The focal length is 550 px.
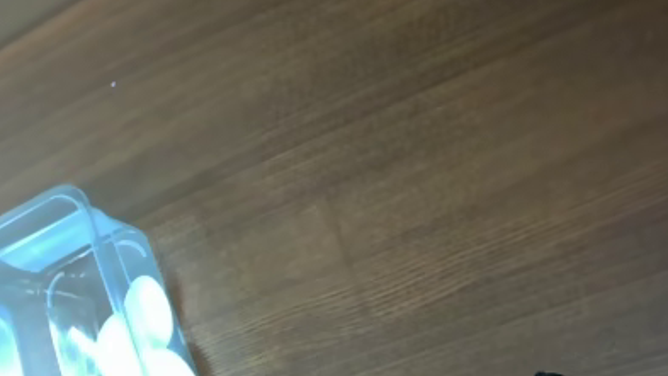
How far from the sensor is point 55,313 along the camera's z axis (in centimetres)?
43.1

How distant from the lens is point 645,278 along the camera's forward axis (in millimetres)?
372

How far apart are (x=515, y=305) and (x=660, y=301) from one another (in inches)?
3.25

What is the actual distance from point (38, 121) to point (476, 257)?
395 mm

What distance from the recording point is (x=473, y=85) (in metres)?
0.42

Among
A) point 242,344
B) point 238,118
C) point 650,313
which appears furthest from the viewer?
point 238,118

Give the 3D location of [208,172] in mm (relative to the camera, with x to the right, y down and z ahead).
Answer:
(-102, -12, 439)

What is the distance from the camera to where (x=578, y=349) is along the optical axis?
368mm

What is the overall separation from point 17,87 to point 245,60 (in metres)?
0.23

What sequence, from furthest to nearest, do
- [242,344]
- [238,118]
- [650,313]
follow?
[238,118], [242,344], [650,313]

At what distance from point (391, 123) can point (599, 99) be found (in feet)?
0.46

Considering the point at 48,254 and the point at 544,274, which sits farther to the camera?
the point at 48,254

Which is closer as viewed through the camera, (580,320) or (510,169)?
(580,320)

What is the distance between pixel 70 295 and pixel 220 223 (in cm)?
14.3

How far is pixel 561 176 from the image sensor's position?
1.296 feet

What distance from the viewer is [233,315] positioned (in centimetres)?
40.8

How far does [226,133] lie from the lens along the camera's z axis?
0.45 meters

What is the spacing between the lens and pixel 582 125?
401 millimetres

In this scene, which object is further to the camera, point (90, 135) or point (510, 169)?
point (90, 135)

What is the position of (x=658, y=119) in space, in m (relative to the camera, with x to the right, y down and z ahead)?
(0.211, -0.045, 0.394)

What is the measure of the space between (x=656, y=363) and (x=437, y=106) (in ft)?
0.70

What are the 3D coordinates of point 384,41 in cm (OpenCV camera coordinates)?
(3.8, -11.4, 44.0)

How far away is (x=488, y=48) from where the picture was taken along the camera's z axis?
0.42 m
